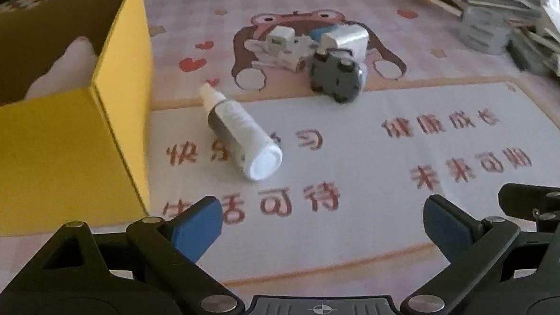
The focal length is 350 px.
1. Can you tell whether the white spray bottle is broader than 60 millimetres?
No
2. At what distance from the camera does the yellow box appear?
Approximately 163 millimetres.
